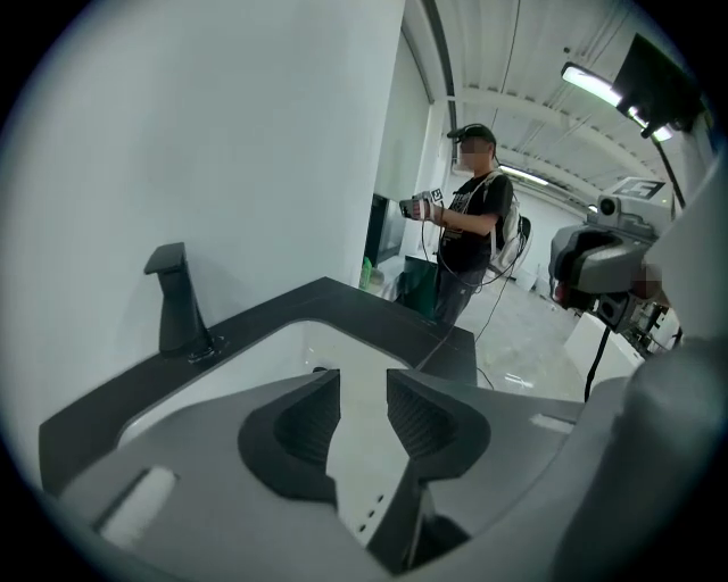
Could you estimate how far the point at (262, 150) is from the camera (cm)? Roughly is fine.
About 25 centimetres from the camera.
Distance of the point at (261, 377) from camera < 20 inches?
Yes.
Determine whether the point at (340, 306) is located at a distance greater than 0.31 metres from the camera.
Yes.
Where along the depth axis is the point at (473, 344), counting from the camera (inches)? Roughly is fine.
The camera is 14 inches from the point at (473, 344).
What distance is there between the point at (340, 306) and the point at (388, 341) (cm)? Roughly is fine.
I'd say 15 centimetres.
